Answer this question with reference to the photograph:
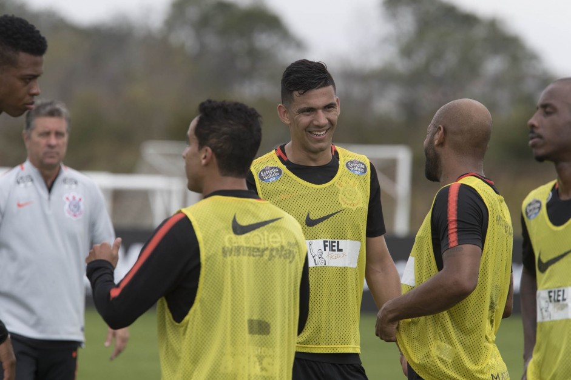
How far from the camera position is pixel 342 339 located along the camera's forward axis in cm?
923

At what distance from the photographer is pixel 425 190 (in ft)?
191

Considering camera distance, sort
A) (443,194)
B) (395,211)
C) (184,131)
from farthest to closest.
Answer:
1. (184,131)
2. (395,211)
3. (443,194)

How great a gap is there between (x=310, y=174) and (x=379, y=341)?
14272 mm

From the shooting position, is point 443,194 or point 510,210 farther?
point 510,210

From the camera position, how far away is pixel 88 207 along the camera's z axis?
1187 cm

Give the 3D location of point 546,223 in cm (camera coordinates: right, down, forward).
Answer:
(129, 17, 783)

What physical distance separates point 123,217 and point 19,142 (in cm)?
1732

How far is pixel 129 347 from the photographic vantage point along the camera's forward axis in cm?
2167

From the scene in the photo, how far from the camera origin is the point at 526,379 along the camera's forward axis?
7852 millimetres

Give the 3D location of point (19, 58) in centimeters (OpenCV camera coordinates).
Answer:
(-139, -69, 829)

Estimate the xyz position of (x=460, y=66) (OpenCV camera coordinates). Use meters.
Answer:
(8.63, -6.08, 78.31)

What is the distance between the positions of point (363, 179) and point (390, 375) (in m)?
8.93

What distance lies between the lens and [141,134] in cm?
7275

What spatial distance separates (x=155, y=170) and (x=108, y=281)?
43894mm

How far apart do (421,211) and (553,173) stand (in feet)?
15.6

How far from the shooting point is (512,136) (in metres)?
62.9

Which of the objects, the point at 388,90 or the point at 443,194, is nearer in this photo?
the point at 443,194

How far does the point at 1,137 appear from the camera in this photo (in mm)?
64687

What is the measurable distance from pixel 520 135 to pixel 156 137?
60.3ft

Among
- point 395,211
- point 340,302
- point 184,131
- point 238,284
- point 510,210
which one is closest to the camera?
point 238,284

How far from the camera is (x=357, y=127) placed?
2758 inches

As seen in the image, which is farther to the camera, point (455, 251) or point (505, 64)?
point (505, 64)
